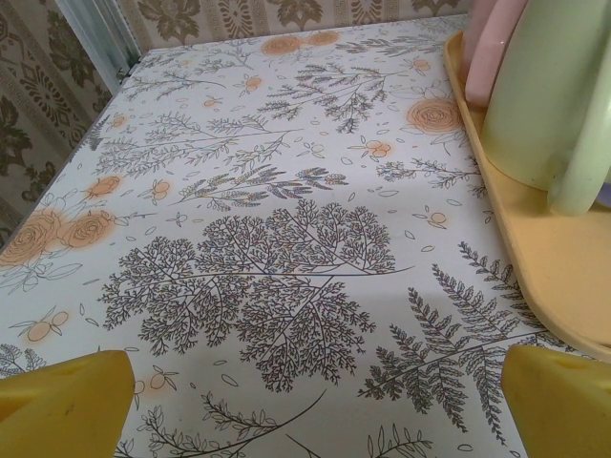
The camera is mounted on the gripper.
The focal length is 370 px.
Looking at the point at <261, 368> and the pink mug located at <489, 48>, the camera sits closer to the point at <261, 368>.
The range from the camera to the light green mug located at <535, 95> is 0.17 m.
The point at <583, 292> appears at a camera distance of 0.16 m.
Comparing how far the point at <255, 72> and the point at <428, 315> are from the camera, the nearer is the point at <428, 315>.
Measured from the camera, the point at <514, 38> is 0.18 m away.
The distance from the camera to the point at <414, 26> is 0.34 m.
